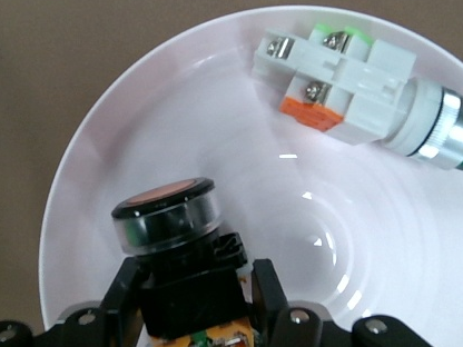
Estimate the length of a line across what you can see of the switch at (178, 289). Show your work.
True span ~ 3.3 cm
Opposite edges: (139, 298), (241, 276)
Span in pixels = sqrt((241 - 139)**2 + (298 - 276)**2) = 104 px
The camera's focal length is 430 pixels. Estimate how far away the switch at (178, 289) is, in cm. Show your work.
Distance from the camera = focal length * true span / span in pixels = 430 * 3.3 / 104 = 13.6 cm
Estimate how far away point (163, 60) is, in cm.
16.1
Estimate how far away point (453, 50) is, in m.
0.174
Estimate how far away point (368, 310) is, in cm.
15.8
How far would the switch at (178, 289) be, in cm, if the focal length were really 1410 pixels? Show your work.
Distance from the camera = focal length * true span / span in pixels = 1410 * 3.3 / 104 = 44.7 cm
